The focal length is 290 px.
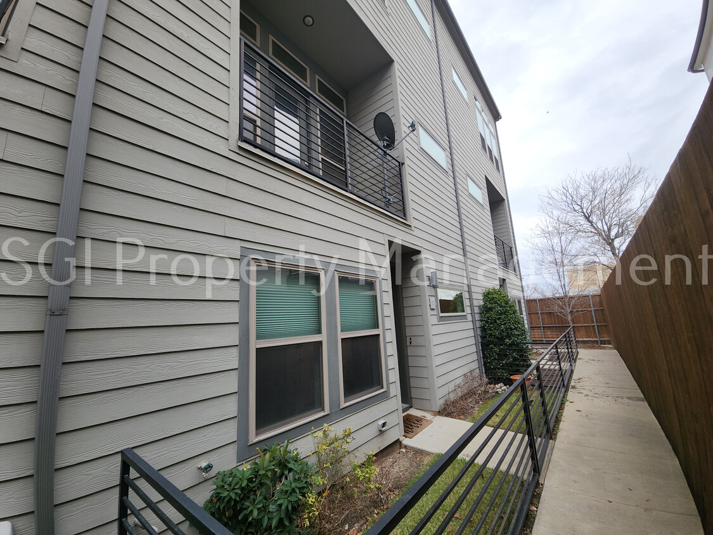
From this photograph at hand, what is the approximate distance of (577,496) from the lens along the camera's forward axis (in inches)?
89.8

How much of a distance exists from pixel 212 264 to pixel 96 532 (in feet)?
5.20

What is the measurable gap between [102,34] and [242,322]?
84.9 inches

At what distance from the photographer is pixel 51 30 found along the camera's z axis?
170cm

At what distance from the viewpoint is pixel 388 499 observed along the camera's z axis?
2.58m

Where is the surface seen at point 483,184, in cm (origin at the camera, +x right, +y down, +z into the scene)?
(408, -265, 923)

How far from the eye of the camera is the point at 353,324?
3.43 m

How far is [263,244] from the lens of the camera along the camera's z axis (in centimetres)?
257

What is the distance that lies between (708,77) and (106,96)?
9.86 m

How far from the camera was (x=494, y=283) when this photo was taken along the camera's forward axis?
8211mm

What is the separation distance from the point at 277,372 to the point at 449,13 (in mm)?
9818

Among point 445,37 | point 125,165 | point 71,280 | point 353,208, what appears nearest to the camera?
point 71,280

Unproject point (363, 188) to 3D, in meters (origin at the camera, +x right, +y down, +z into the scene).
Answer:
(0.12, -1.35, 4.95)

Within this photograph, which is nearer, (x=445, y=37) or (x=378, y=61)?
(x=378, y=61)

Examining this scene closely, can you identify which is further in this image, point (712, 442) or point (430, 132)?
point (430, 132)

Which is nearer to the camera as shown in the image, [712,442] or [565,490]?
[712,442]

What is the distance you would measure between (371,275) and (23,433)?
3078 millimetres

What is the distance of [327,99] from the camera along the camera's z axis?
5.23 meters

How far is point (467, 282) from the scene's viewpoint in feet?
21.4

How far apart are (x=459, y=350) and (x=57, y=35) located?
6.22 meters

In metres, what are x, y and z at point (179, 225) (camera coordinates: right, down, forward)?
(-1.27, -0.30, 2.07)

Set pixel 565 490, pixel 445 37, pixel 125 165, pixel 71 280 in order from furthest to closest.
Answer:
pixel 445 37 > pixel 565 490 > pixel 125 165 > pixel 71 280

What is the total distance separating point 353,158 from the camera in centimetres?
512
